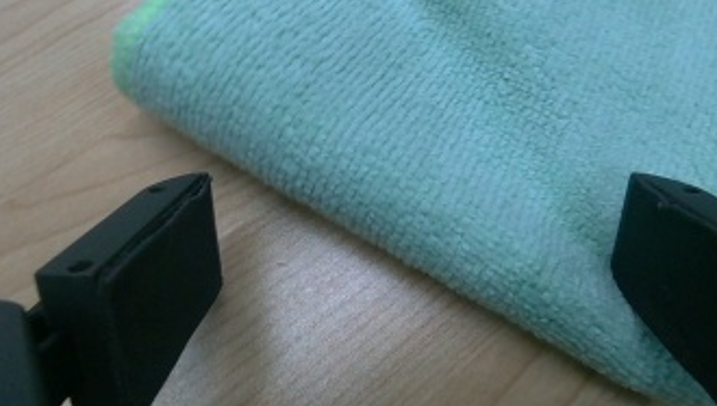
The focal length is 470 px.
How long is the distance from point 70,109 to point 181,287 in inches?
2.90

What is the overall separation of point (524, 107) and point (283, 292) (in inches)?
2.63

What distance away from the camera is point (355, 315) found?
10.0 centimetres

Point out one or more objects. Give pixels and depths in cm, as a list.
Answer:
- folded mint-green microfibre cloth (492,96): 10.4 cm

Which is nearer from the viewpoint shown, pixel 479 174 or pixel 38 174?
pixel 479 174

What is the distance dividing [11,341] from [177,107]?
62 mm

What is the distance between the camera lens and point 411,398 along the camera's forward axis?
93 mm

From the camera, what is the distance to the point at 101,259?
2.54 inches

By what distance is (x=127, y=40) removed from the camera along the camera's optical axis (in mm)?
107

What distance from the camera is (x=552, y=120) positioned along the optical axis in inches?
4.02

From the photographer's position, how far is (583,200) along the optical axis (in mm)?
95

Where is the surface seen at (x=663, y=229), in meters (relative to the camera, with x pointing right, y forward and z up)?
(0.051, 0.075, -0.004)

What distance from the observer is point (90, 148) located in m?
0.120

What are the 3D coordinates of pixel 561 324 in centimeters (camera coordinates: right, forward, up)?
(3.9, 8.7, -2.3)

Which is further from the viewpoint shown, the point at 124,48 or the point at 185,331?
the point at 124,48

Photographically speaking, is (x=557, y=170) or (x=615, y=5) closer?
(x=557, y=170)

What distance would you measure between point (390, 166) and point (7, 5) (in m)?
0.126

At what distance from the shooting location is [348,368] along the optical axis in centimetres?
9.6
